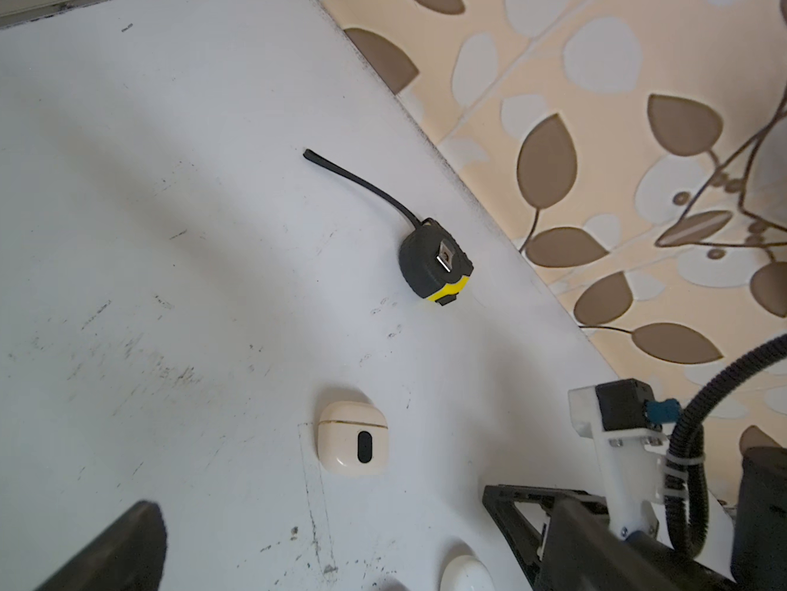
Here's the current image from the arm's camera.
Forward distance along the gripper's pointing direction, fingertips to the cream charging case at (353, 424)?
Estimated 0.137 m.
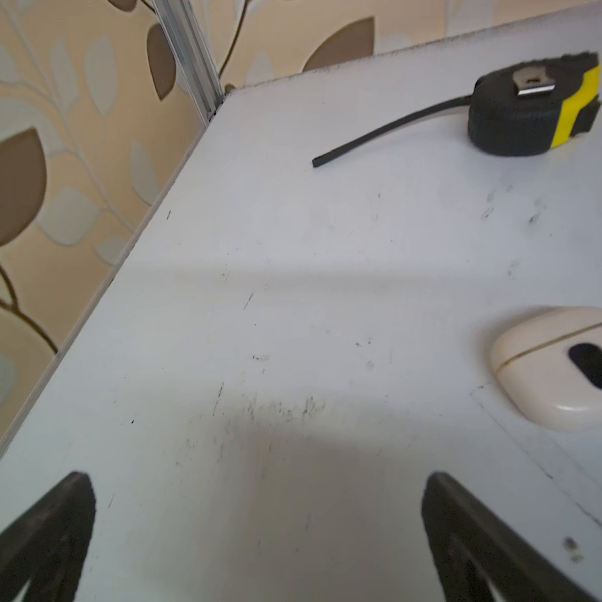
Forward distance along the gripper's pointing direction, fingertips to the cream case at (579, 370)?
Estimated 0.047 m.
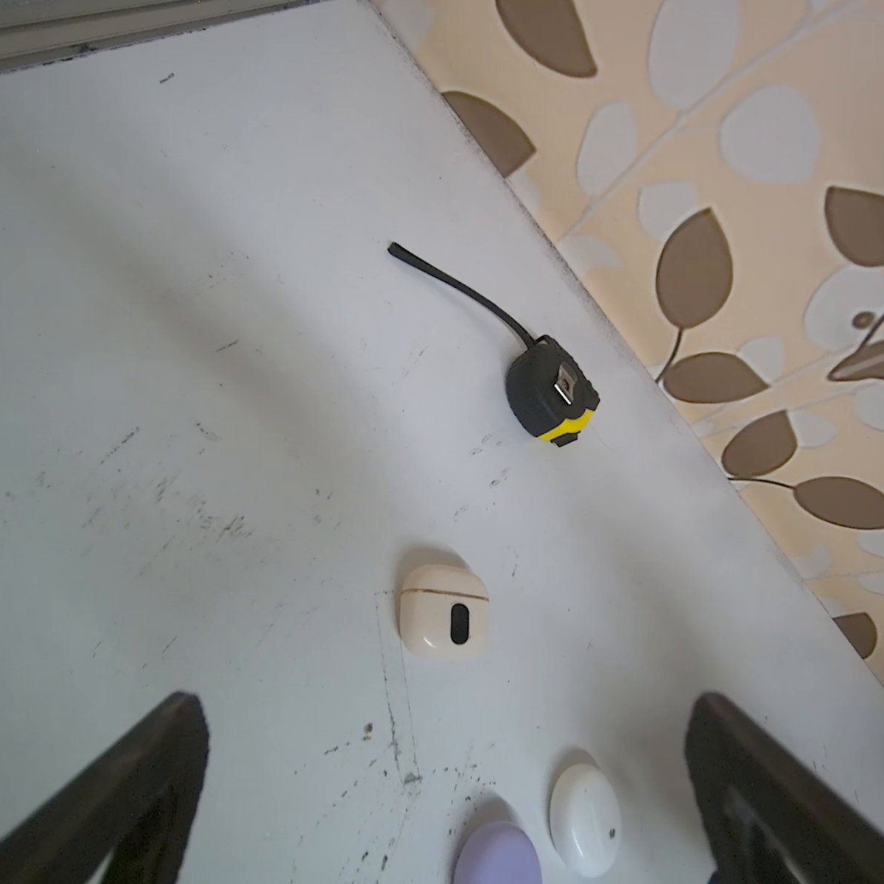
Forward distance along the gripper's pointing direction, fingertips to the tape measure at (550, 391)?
Estimated 0.275 m.
